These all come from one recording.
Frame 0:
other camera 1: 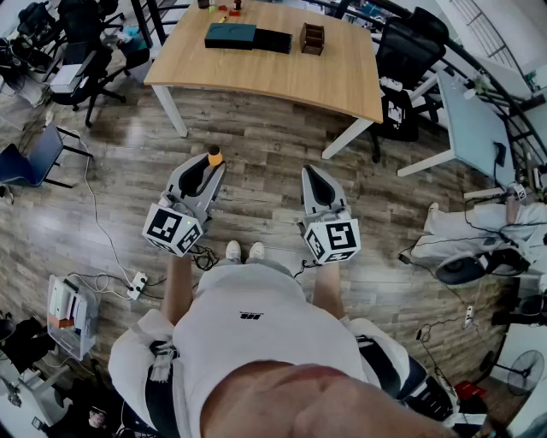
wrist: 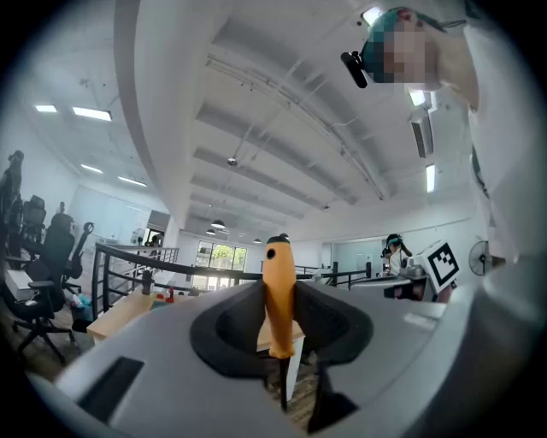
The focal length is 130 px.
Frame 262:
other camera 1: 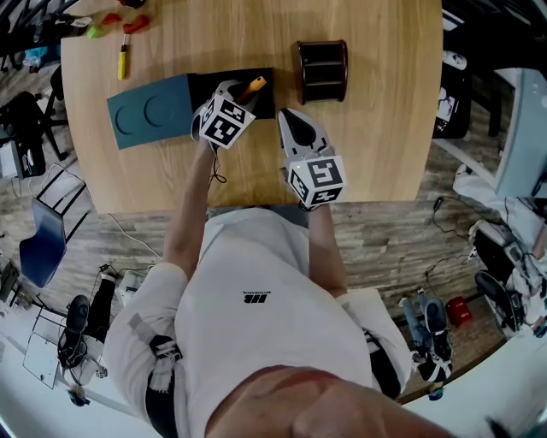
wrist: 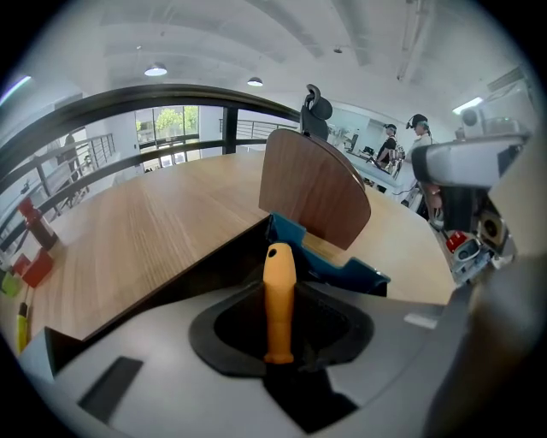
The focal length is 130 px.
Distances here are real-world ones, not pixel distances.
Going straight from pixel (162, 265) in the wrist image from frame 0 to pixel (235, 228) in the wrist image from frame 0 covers 658 centimeters.
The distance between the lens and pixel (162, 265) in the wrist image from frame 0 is 101 centimeters.
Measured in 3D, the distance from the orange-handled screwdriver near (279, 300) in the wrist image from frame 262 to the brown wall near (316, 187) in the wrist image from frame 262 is 13 centimeters.
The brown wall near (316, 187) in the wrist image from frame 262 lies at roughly 15 centimeters from the camera.
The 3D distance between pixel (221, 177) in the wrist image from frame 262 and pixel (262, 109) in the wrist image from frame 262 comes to 57 centimeters.
